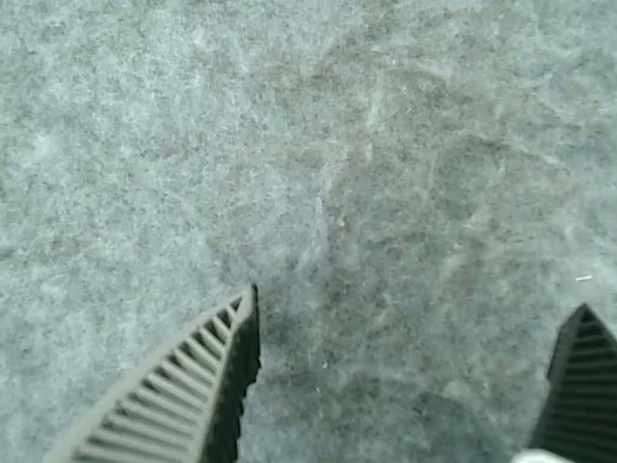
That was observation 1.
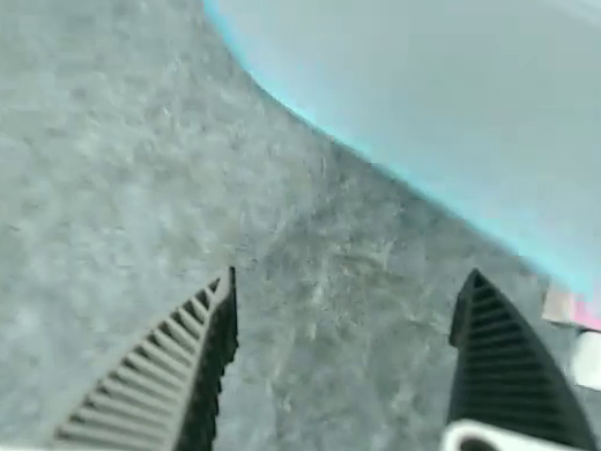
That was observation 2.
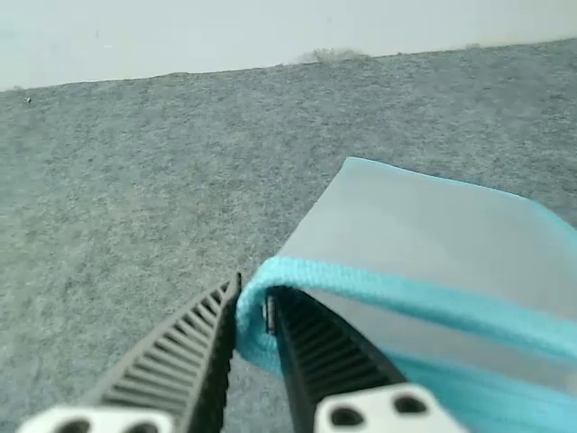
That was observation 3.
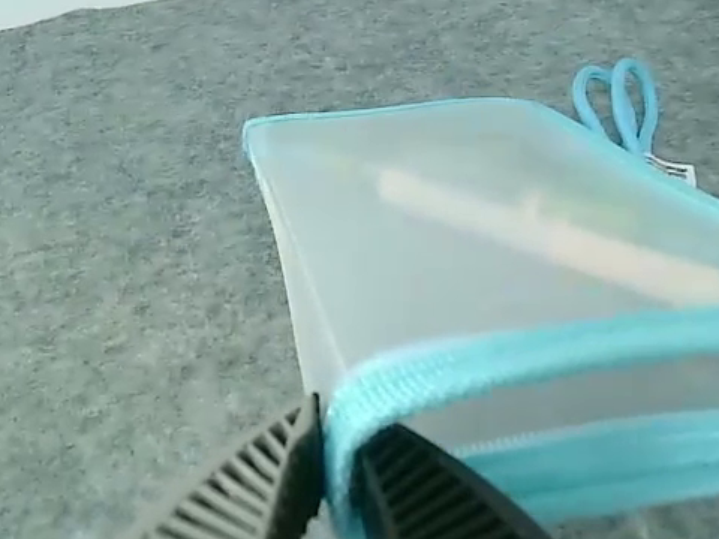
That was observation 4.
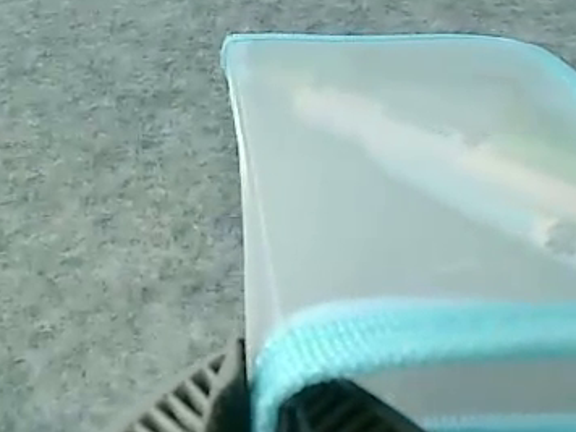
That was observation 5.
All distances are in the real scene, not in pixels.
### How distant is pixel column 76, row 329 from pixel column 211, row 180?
7.1 cm.

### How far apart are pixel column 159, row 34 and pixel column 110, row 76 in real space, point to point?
3.1 cm.

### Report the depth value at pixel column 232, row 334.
22.6 cm.

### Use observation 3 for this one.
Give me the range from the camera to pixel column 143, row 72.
42.3 cm.

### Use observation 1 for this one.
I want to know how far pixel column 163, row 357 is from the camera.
10.2 cm.

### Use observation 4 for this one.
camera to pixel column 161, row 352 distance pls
24.6 cm.

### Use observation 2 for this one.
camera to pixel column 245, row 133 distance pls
19.1 cm.

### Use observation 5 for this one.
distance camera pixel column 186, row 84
30.0 cm.

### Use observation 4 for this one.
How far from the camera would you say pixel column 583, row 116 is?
28.8 cm.

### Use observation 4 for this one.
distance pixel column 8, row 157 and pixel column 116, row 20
11.2 cm.

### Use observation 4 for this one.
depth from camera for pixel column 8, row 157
33.0 cm.

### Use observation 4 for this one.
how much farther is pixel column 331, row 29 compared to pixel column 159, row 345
11.1 cm.

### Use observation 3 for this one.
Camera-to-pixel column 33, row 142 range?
34.6 cm.

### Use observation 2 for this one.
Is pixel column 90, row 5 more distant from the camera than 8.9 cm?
Yes.

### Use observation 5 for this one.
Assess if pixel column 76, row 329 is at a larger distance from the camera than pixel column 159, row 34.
No.

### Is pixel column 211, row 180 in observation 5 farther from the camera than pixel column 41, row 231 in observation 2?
Yes.

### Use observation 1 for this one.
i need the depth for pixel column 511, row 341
14.2 cm.

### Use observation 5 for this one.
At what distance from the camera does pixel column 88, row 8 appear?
33.8 cm.

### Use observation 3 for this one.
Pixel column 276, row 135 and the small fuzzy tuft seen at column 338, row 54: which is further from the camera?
The small fuzzy tuft seen at column 338, row 54.

